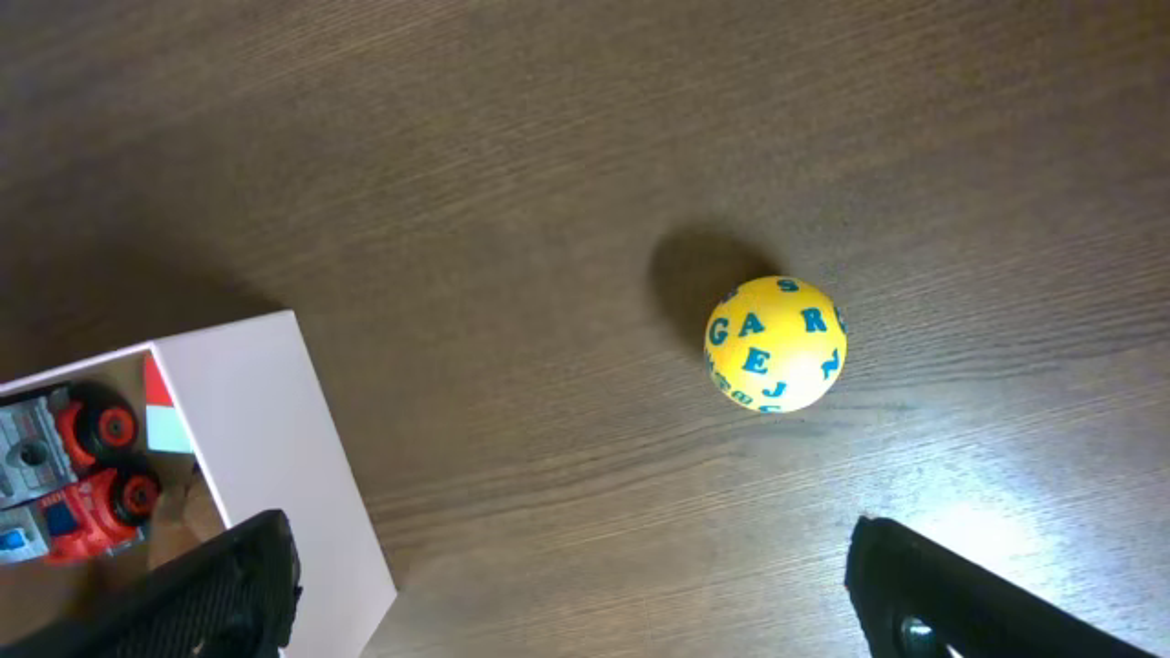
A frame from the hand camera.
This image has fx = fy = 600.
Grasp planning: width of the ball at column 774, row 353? Around 0.062 metres.
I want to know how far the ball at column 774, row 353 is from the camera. Around 0.261 metres.
